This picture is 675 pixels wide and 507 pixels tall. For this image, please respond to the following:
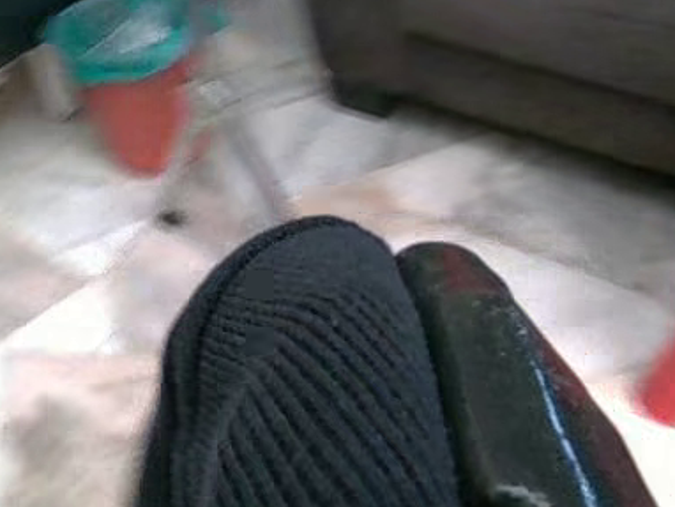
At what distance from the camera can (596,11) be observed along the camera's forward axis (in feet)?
3.198

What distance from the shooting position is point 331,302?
6.7cm

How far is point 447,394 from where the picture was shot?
6.4 cm

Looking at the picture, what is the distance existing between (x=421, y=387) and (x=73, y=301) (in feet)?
3.523

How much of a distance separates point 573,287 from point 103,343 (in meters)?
0.672

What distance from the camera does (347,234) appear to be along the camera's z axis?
0.083 m

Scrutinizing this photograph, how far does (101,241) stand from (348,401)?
1156 mm

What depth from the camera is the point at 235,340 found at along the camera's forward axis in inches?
2.72

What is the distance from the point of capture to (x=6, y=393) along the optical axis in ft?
3.058

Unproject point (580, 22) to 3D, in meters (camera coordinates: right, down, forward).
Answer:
(0.319, -0.305, 0.993)

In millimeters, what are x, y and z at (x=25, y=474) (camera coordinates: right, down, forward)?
(-388, 275, 846)

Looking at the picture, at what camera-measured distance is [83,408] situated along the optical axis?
91.1cm

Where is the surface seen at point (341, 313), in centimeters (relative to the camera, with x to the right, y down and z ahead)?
(0.0, 0.6, 6.6)

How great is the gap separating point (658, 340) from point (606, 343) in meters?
0.066

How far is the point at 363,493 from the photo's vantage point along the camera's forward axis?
5.7cm

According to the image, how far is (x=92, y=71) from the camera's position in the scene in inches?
42.65
